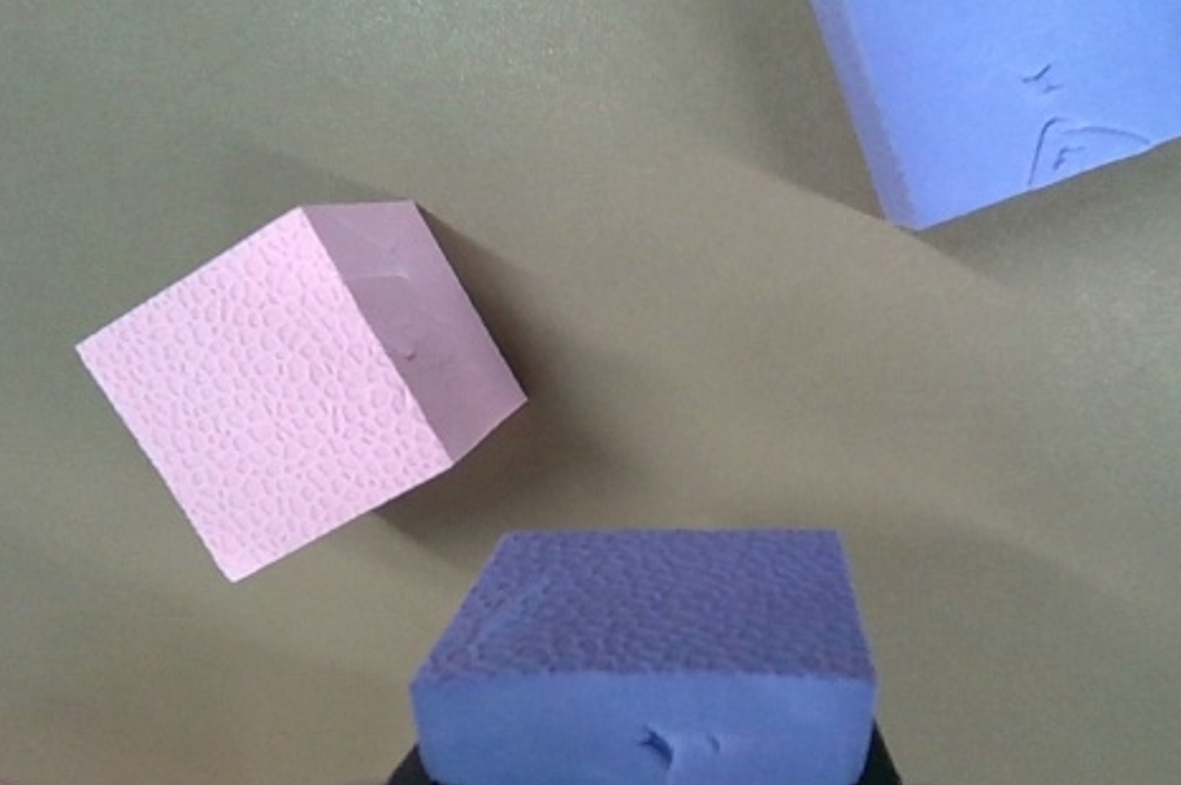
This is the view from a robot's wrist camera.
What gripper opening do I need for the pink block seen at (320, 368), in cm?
Approx. 8.0 cm
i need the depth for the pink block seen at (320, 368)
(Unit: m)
Approx. 0.201 m
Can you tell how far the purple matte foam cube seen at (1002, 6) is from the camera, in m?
Approx. 0.181 m
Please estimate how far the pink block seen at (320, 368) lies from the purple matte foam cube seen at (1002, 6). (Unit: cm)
Approx. 15.1 cm
